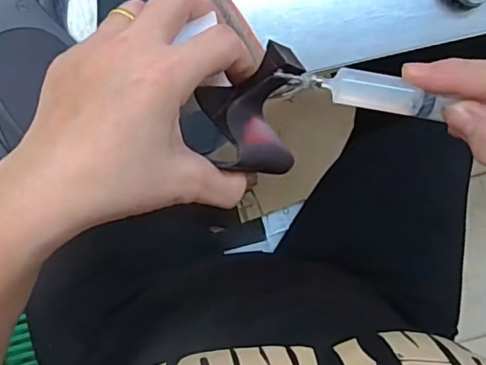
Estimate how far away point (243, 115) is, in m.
0.255
